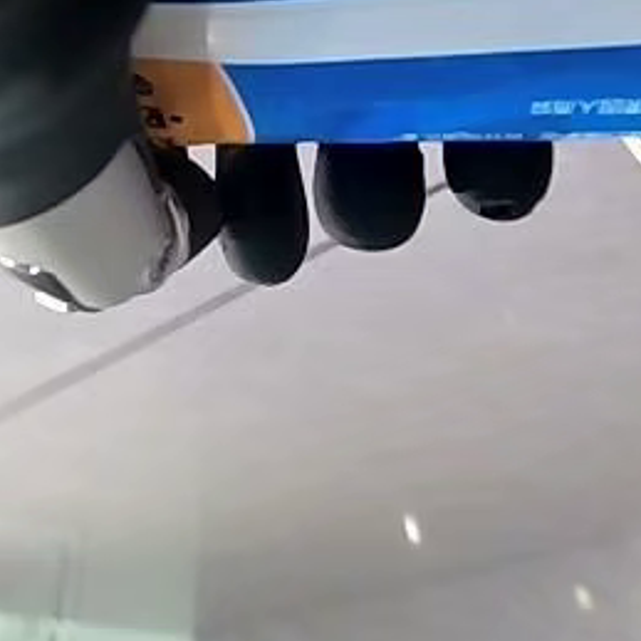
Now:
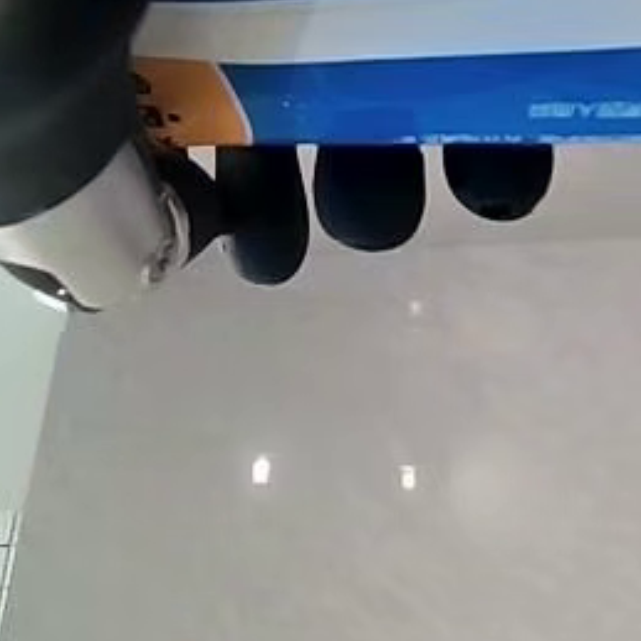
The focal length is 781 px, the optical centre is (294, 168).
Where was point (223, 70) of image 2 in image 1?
moved
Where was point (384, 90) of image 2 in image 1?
moved
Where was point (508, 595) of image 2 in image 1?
out of view
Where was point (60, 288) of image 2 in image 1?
on the gripper
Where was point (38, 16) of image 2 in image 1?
on the gripper
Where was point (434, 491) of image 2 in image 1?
out of view
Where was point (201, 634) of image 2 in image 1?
out of view
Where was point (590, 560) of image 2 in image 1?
out of view
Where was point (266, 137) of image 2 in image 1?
on the gripper
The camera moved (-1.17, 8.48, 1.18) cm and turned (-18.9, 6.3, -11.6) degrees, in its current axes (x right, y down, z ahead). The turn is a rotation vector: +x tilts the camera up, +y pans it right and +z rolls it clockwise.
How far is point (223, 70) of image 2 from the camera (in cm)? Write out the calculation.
Match in image 1: it moved, so can't triangulate
Depth by eye ≈ 9.6 cm
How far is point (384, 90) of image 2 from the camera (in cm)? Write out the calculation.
Match in image 1: it moved, so can't triangulate
Depth by eye ≈ 9.3 cm
